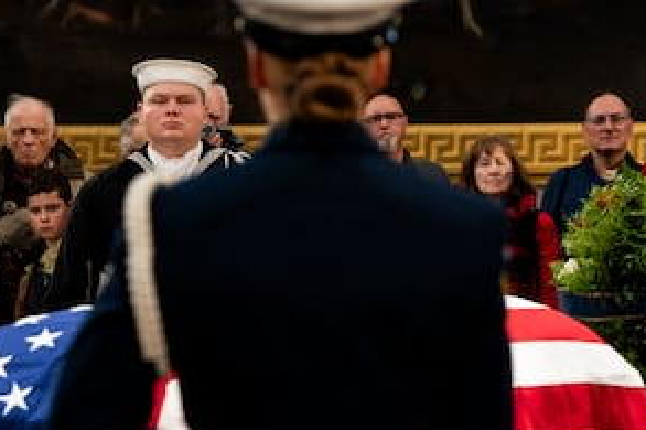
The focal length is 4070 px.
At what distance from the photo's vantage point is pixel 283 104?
5.27 m

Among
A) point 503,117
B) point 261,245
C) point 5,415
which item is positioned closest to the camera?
point 261,245

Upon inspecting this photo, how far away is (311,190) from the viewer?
5.17m

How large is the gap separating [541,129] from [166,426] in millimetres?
11773

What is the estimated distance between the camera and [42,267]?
1603 centimetres

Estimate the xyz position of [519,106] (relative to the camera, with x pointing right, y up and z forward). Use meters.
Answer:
(1.10, 0.60, 22.72)

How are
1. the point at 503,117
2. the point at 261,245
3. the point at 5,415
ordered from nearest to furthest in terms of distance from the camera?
the point at 261,245, the point at 5,415, the point at 503,117

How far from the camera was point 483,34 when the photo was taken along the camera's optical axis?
2291 cm

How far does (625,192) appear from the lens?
12799 mm

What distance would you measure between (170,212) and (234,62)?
17.8 m

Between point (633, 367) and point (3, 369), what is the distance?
2.25 metres

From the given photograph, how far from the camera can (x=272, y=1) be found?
5.11m

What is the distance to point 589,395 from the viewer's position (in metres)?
11.7

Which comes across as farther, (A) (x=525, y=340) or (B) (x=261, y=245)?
(A) (x=525, y=340)

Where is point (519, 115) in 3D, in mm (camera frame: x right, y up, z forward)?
(1095, 553, 22688)

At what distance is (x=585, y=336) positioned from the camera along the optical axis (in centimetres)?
1190

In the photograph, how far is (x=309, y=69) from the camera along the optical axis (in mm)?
5201

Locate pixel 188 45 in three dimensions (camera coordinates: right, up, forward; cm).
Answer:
(-77, 97, 2318)

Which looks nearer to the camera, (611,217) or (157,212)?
(157,212)

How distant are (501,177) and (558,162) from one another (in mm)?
5706

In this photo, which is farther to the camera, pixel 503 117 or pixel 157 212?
pixel 503 117

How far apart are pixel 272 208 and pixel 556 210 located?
493 inches

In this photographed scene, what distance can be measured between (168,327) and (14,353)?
6.40 metres
